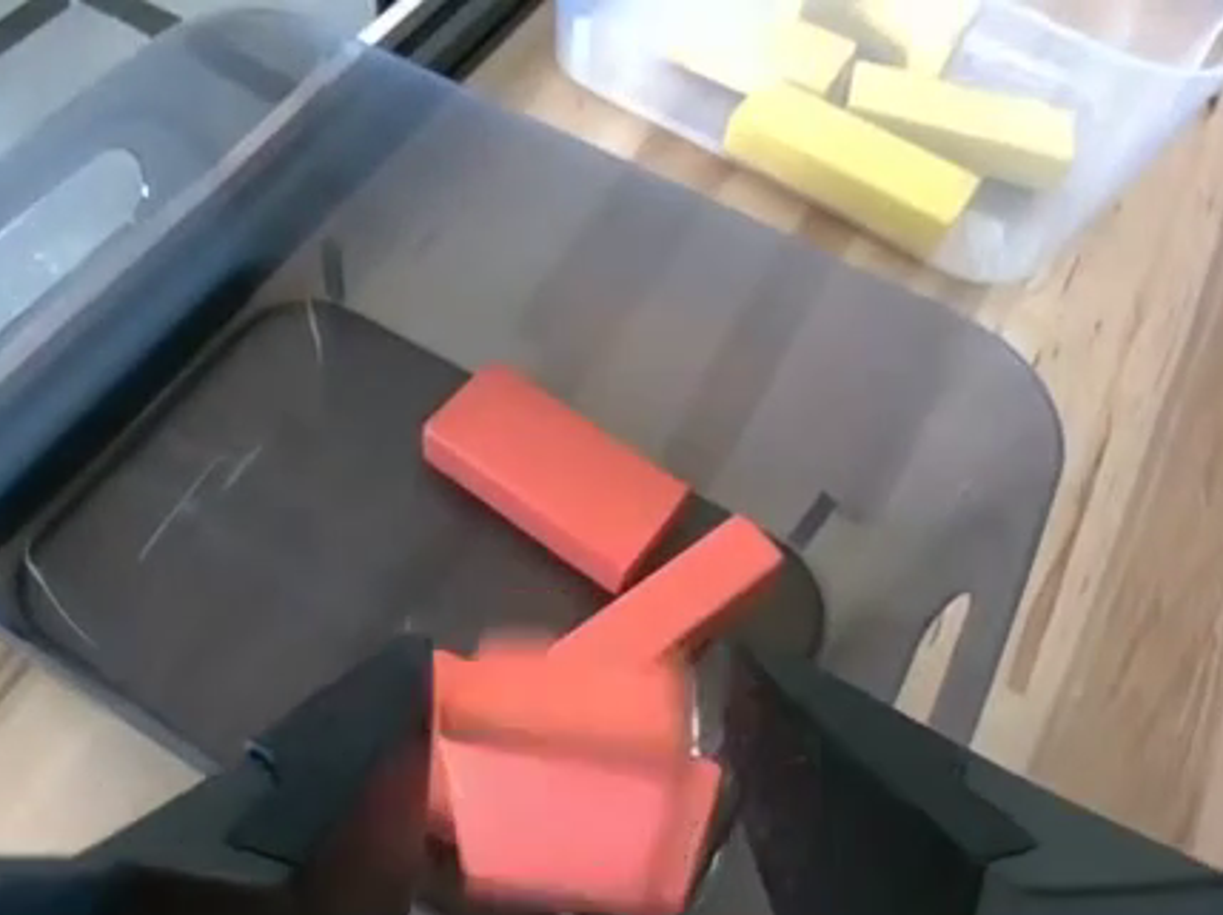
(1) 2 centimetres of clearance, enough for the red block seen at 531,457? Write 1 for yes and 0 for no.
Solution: 0
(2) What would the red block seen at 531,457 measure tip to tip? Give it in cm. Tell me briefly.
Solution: 6.2 centimetres.
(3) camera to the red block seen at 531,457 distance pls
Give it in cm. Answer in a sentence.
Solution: I'd estimate 22.5 centimetres.
